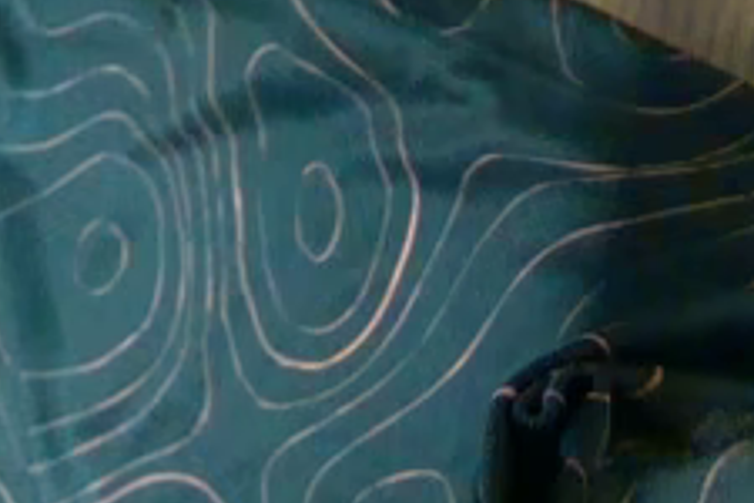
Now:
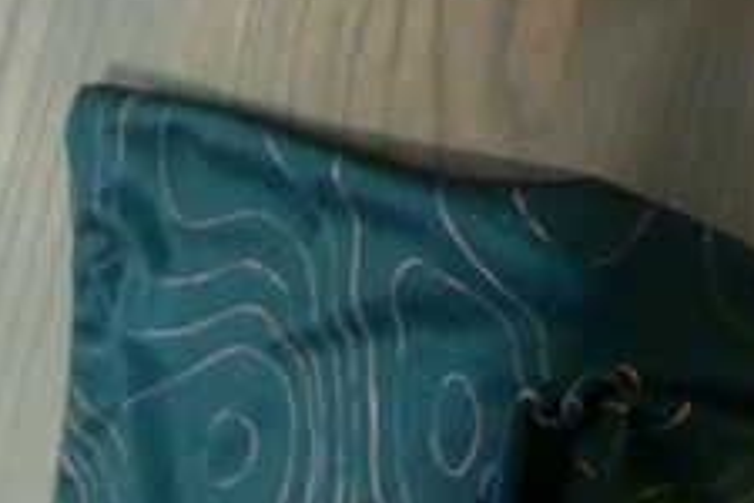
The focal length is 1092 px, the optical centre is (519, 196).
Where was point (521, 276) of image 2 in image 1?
[373, 54]
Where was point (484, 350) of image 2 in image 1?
[342, 134]
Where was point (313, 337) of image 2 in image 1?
[175, 137]
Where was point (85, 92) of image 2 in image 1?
out of view
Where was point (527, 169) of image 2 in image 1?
out of view
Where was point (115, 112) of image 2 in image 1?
out of view
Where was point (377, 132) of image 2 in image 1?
out of view
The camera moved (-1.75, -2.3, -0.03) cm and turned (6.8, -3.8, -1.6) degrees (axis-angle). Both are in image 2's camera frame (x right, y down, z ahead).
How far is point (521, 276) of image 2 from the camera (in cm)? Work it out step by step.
In image 1: (373, 54)
Lens distortion: small
Corrected for the turn = (373, 54) rotated by (-6.8, 3.8, 1.6) degrees = (449, 182)
Parallax in y = 182 − 276 = -94 px
Pixels from centre = 182 − 196 = -14 px
Depth = (focal length × move down − pixels from centre × move ahead) / parallax = (1092 × (-2.3) − (-14) × (-0.03)) / (-94) = (-2511.6 − 0.42) / (-94) = -2512.02 / (-94) = 26.7 cm
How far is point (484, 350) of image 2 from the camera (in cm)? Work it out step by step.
In image 1: (342, 134)
Lens distortion: small
Corrected for the turn = (342, 134) rotated by (-6.8, 3.8, 1.6) degrees = (416, 260)
Parallax in y = 260 − 350 = -90 px
Pixels from centre = 260 − 196 = 64 px
Depth = (focal length × move down − pixels from centre × move ahead) / parallax = (1092 × (-2.3) − 64 × (-0.03)) / (-90) = (-2511.6 − (-1.92)) / (-90) = -2509.68 / (-90) = 27.9 cm
